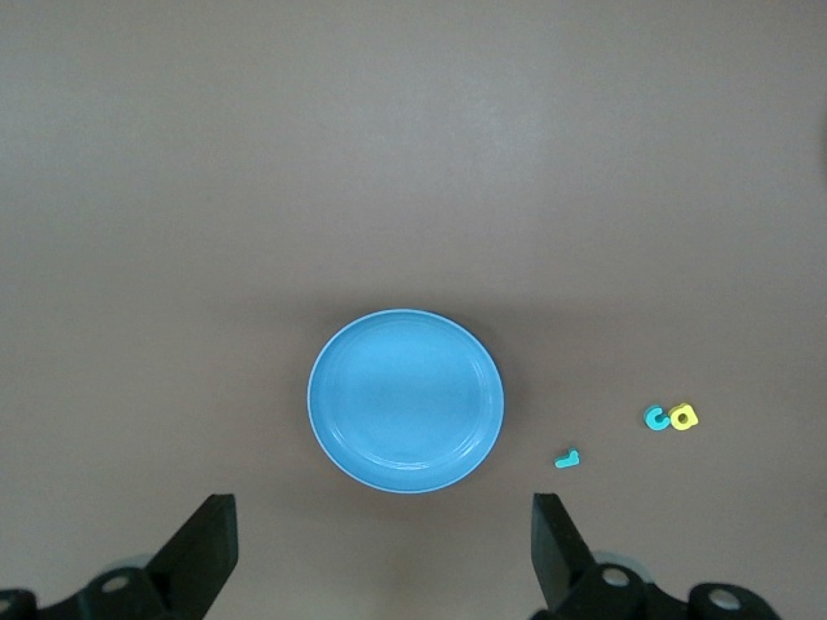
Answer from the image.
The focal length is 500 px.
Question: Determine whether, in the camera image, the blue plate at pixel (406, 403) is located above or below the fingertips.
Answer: above

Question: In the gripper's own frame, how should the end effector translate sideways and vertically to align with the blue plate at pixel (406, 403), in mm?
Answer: 2 left, 61 down

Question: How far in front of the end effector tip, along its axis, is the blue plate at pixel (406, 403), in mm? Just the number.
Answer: 354

